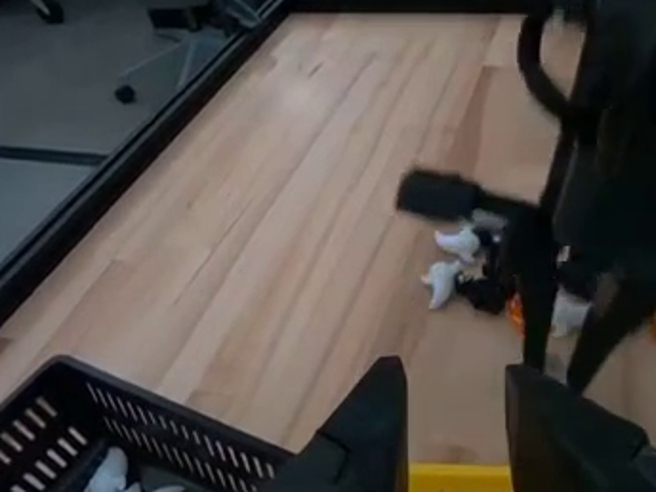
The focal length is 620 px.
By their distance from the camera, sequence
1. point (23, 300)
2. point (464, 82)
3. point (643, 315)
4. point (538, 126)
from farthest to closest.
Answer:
point (464, 82), point (538, 126), point (23, 300), point (643, 315)

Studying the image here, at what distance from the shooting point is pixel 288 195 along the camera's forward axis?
19.05 inches

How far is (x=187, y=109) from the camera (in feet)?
1.979

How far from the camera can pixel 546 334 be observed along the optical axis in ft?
0.883

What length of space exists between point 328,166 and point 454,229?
0.434 ft

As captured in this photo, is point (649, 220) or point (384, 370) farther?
point (649, 220)

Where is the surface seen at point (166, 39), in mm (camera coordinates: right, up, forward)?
(-756, 992, 3220)

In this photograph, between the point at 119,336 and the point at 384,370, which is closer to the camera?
the point at 384,370

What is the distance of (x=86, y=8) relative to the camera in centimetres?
378.6

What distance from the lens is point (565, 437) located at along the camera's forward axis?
7.4 centimetres

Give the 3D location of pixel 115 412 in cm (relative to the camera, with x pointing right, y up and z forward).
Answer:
(-10.1, -8.1, 31.3)

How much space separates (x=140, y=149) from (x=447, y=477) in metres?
0.415

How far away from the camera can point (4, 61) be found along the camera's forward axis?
336.3cm

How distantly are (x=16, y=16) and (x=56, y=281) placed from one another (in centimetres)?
394.8

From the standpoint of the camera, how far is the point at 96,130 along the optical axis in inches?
104.00

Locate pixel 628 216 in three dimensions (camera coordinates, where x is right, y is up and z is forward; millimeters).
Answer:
(102, 11, 198)

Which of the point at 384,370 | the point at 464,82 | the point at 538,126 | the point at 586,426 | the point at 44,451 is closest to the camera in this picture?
the point at 586,426

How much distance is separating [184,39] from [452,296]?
295.0 cm

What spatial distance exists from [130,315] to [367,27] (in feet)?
1.403

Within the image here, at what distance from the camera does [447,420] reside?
0.307m

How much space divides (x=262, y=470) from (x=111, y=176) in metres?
0.337

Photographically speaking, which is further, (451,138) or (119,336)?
(451,138)

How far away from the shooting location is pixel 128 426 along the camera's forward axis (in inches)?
12.23
